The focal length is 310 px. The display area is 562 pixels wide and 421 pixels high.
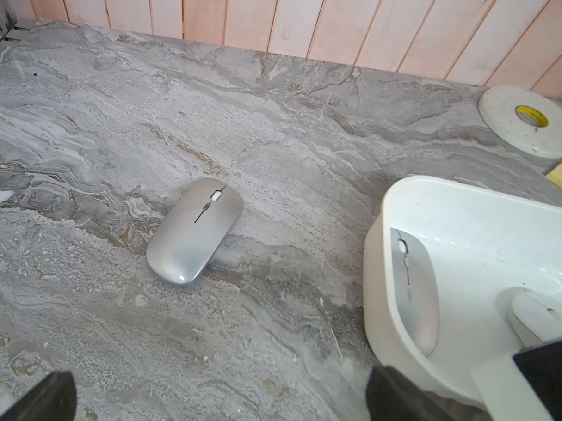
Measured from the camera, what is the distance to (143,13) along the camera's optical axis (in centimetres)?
44.0

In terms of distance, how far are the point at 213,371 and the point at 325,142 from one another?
0.270 meters

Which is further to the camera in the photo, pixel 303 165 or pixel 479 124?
pixel 479 124

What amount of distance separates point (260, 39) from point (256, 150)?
21.9cm

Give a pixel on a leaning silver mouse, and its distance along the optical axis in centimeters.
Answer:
[415,290], 28.3 centimeters

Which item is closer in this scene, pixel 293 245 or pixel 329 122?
pixel 293 245

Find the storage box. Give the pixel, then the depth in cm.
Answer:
[373, 283], 26.2 cm

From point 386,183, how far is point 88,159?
332 mm

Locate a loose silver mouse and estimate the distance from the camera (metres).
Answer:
[194, 233], 0.263 metres

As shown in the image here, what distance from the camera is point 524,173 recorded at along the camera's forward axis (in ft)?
1.430

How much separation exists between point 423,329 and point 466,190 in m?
0.118

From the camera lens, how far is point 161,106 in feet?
1.201

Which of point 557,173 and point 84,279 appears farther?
point 557,173

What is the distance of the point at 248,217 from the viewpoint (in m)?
0.313

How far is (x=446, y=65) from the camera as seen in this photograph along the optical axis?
53.3 cm

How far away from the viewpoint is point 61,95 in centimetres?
34.0

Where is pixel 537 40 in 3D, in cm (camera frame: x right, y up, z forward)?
(35.3, 22.7, 51.5)

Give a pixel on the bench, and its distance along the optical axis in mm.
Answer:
[74, 150], 305 mm

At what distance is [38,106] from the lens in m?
0.324

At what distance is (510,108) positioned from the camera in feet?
1.595

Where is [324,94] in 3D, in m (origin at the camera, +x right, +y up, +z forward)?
(0.055, 0.148, 0.440)
